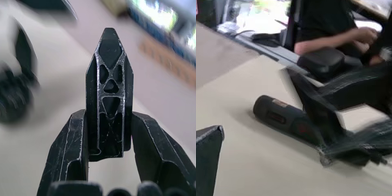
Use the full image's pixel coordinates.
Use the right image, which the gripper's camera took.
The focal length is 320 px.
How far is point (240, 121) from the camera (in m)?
0.414
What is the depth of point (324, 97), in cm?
16.5
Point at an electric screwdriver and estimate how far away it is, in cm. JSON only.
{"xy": [287, 118], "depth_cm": 41.4}
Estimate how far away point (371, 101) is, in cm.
18.6
